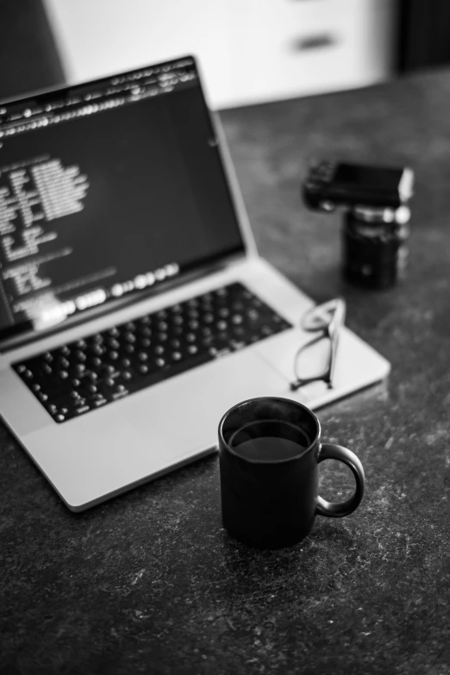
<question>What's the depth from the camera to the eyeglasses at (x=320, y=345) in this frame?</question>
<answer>40.9 inches.</answer>
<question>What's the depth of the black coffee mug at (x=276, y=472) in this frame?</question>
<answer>32.6 inches.</answer>
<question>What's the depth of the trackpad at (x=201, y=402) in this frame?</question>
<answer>39.0 inches.</answer>
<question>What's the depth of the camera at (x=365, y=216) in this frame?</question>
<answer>43.5 inches.</answer>
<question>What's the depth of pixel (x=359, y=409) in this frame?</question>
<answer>39.2 inches.</answer>
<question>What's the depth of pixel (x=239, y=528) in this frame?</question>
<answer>34.4 inches.</answer>
